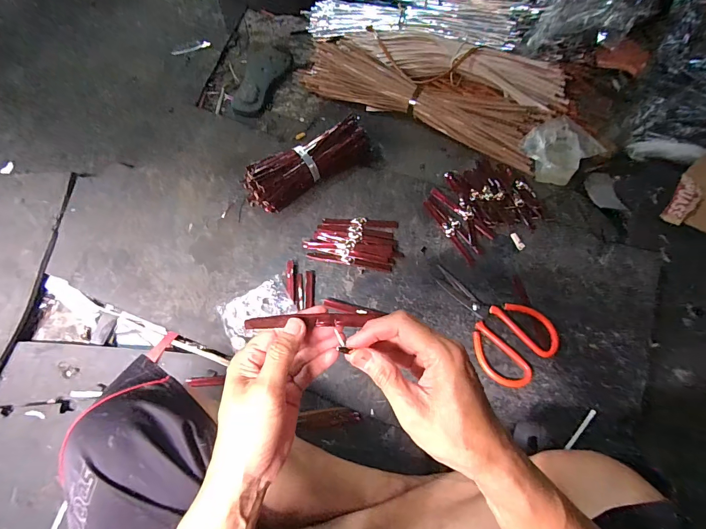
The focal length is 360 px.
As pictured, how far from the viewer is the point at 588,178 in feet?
2.429

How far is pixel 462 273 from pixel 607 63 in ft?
2.219

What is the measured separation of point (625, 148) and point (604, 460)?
61.1 centimetres

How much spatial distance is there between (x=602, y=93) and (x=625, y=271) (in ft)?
1.471

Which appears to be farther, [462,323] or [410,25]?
[410,25]

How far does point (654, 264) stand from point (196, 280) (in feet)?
2.563

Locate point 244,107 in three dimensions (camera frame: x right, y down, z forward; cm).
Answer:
(-24.5, -35.5, 81.3)

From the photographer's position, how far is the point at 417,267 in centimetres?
63.8

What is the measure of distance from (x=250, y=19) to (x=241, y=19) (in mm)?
27

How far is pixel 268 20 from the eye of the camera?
0.959 meters

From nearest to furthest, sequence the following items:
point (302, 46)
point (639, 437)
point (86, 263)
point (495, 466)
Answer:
point (495, 466)
point (639, 437)
point (86, 263)
point (302, 46)

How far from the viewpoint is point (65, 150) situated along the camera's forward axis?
0.752 metres

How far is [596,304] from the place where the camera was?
1.915 ft

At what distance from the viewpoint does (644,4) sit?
2.184 feet

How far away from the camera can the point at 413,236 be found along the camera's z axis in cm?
66.0

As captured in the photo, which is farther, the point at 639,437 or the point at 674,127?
the point at 674,127

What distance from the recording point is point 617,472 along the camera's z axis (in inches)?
14.70

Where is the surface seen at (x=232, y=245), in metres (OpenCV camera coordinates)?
(-0.223, -0.034, 0.669)

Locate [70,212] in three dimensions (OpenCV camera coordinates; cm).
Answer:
(-53.6, -9.9, 68.5)

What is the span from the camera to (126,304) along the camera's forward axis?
627 millimetres

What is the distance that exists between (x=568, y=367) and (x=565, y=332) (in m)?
0.053

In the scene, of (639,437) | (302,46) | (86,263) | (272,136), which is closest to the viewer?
(639,437)

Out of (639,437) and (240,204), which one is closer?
(639,437)
